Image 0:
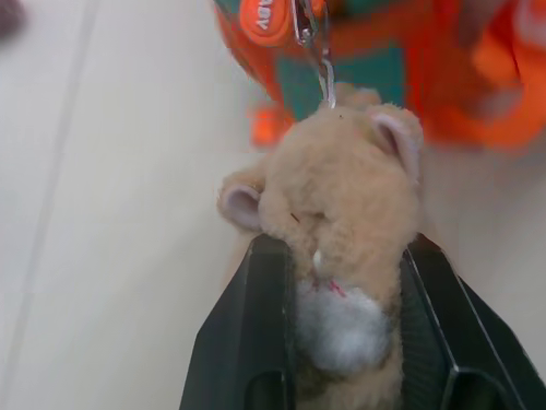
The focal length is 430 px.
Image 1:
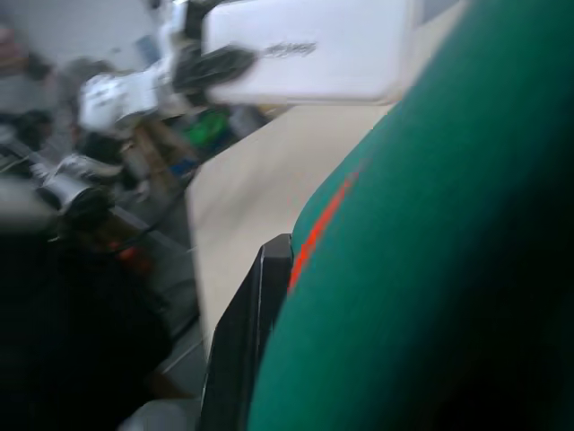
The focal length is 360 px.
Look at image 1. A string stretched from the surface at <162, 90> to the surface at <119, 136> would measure eleven centimetres.
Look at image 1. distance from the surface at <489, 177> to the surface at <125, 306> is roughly eighty-eight centimetres
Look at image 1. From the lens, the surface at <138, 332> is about eighty-two centimetres away.
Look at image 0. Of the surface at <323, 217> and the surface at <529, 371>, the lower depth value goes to the surface at <529, 371>.
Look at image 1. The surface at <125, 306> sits eighty-one centimetres from the camera.
